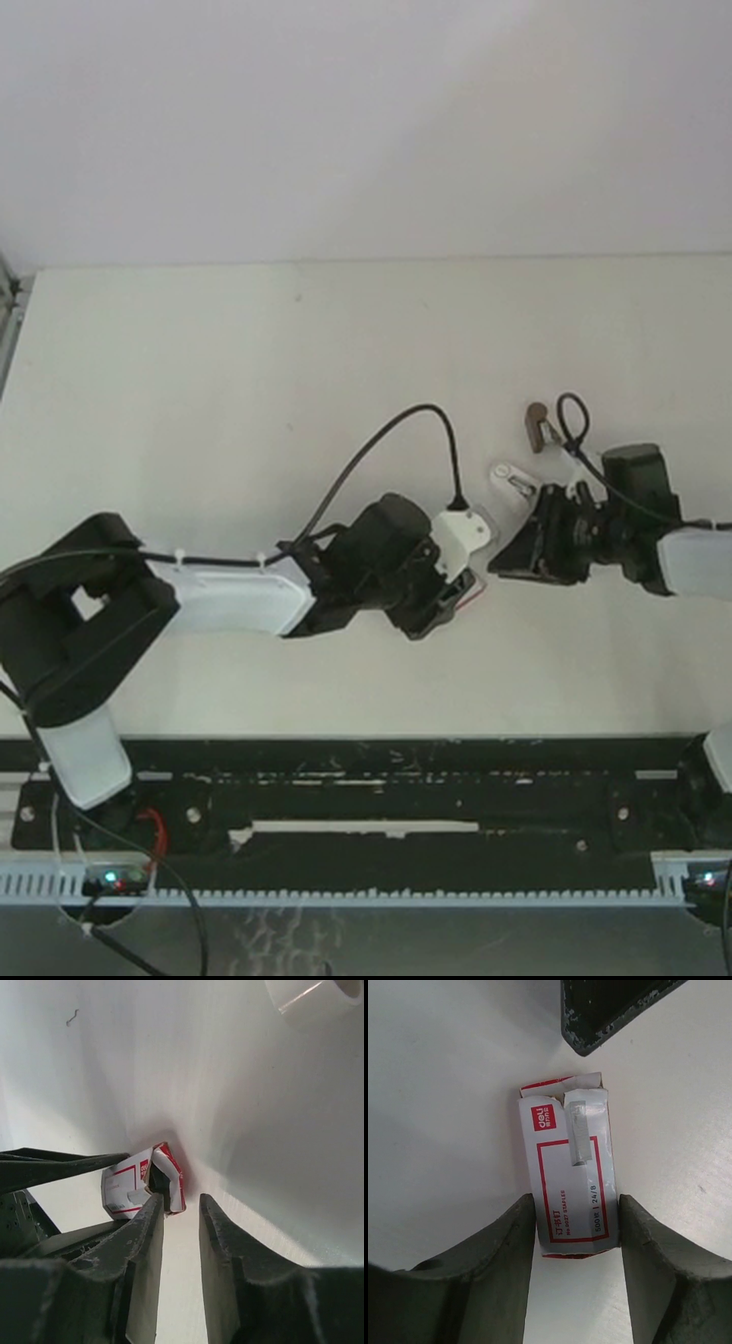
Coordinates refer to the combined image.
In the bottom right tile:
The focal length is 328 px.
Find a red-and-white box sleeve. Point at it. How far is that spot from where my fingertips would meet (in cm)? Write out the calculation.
Where the fingertips would meet: pixel (577, 1203), depth ≈ 14.9 cm
Red-and-white box sleeve: pixel (573, 1181), depth ≈ 13.4 cm
Forward = object depth - fingertip depth = 13.4 - 14.9 = -1.5 cm
Right of the fingertips ≈ -0.2 cm
Down from the fingertips ≈ -1.1 cm
Distance = sqrt(forward^2 + right^2 + down^2) = sqrt((-1.5)^2 + (-0.2)^2 + (-1.1)^2) = 1.9 cm
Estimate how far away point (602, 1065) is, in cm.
14.9
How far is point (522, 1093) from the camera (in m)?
0.141
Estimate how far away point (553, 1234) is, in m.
0.136
